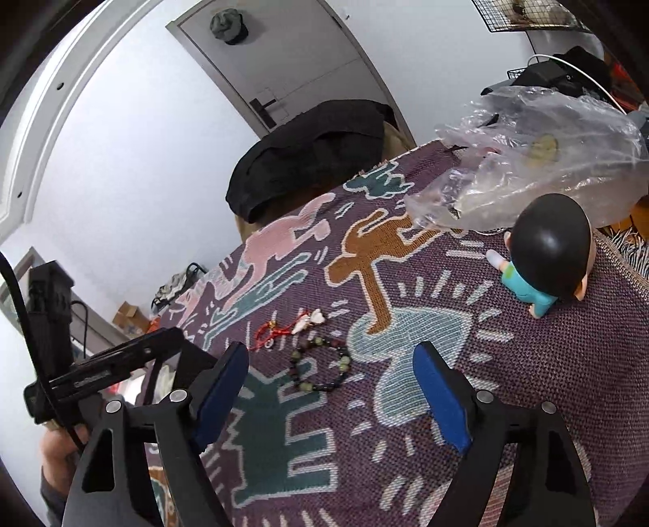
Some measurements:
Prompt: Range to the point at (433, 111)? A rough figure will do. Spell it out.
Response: Ninety-eight centimetres.

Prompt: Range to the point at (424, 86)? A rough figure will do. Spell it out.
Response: Eighty-seven centimetres.

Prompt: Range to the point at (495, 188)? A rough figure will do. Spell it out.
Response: Sixteen centimetres.

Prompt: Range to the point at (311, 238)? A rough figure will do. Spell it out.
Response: Forty centimetres.

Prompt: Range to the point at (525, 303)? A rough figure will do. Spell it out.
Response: Fifteen centimetres.

